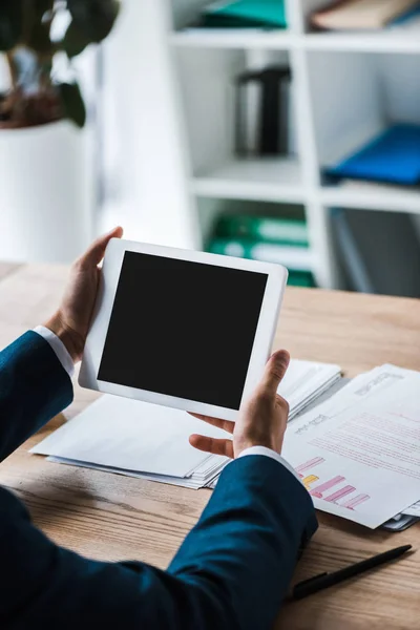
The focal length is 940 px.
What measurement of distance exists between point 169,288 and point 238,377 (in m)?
0.16

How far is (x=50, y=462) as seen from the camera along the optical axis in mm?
1220

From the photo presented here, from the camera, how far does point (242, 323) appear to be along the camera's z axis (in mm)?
1169

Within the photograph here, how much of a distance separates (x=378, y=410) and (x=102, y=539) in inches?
16.6

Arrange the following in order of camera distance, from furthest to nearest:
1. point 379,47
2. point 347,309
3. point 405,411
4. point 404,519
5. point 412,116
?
point 412,116 > point 379,47 > point 347,309 > point 405,411 > point 404,519

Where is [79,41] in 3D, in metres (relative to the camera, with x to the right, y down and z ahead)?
(-0.35, -0.72, 2.48)

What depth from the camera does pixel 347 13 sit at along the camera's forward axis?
241 cm

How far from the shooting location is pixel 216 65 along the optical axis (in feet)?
9.26

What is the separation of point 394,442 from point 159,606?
46cm

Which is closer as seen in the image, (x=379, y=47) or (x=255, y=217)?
(x=379, y=47)

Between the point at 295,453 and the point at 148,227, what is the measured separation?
1958 mm

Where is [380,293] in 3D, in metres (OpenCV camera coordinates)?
(0.52, -0.07, 2.85)

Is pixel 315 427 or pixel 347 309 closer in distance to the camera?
pixel 315 427

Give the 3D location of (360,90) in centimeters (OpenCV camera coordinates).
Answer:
(44, -65, 273)

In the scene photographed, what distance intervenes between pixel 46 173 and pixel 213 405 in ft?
5.74

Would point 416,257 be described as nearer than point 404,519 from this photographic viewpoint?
No

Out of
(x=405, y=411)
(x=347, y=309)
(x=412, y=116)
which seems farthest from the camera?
(x=412, y=116)

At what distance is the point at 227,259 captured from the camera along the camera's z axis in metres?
1.19

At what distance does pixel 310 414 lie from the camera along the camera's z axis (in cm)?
127

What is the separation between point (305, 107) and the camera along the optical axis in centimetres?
248

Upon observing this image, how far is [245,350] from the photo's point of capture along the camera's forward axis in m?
1.16

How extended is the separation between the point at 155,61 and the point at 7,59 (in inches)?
16.4

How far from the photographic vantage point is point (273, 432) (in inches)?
41.7
